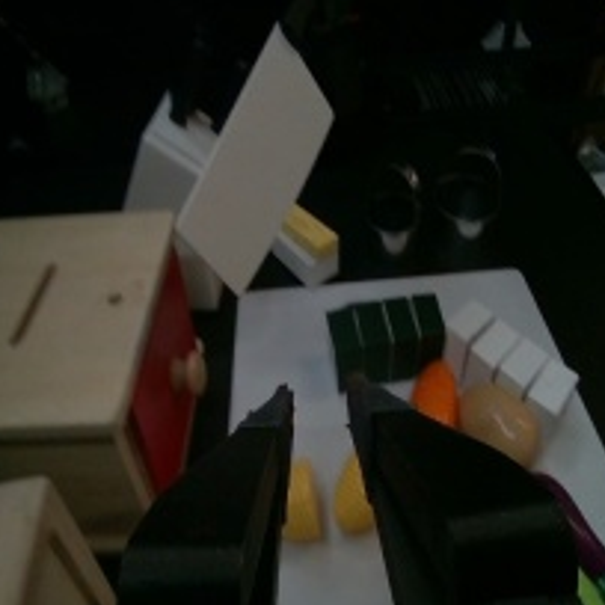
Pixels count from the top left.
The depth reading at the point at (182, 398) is thirteen inches.
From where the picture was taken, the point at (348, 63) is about twenty-two inches away.
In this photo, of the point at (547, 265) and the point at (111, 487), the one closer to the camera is the point at (111, 487).
